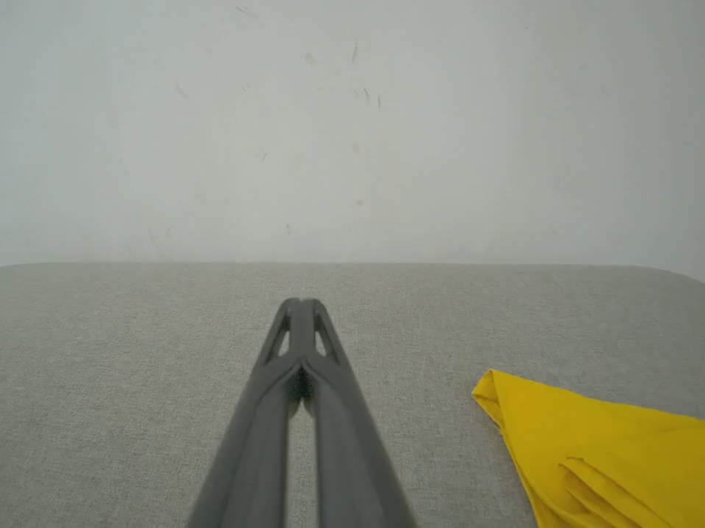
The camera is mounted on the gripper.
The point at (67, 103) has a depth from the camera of 55 centimetres.
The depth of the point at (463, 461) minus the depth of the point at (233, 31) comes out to -28 centimetres.
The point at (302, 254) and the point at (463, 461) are 48 centimetres apart.
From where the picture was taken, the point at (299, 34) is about 51 centimetres away.
